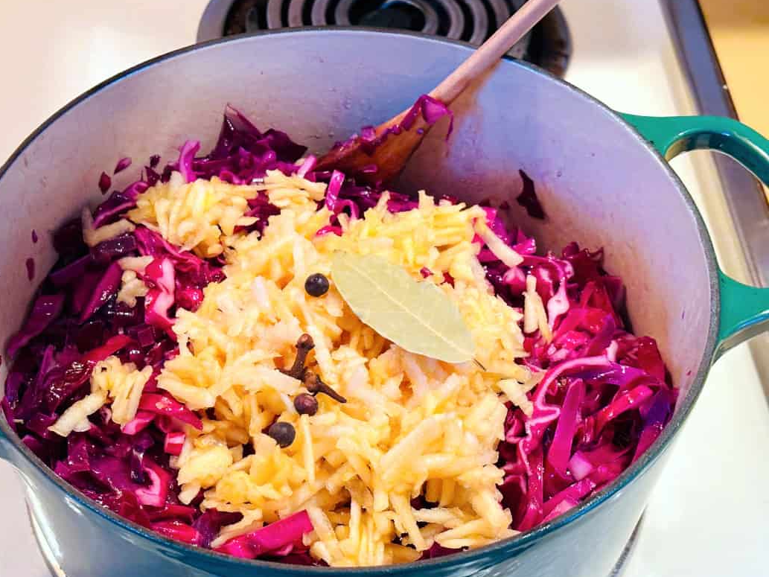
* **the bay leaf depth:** 18.4 inches
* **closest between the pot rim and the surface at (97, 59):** the pot rim
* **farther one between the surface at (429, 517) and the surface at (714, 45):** the surface at (714, 45)
